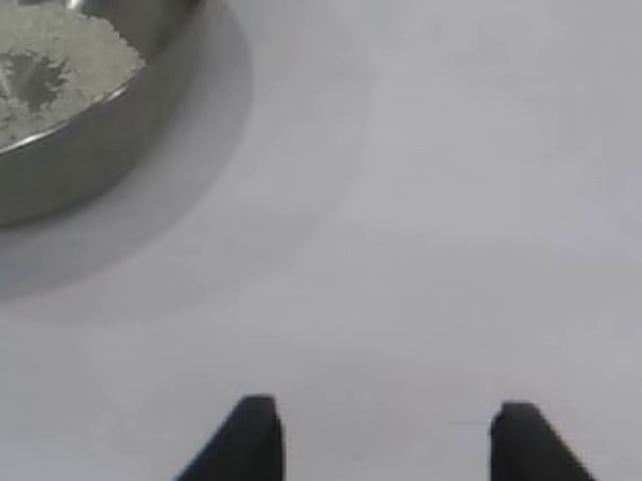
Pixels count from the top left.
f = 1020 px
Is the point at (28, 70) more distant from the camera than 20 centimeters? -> Yep
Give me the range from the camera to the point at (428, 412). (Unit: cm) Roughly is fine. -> It's 28 centimeters away.
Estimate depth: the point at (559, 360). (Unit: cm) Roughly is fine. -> Roughly 28 centimeters.
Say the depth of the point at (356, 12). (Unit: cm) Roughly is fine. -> The depth is 36 centimeters.
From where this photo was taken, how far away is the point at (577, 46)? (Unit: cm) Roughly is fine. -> That's 35 centimeters.
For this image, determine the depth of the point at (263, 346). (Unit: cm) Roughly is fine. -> Approximately 29 centimeters.
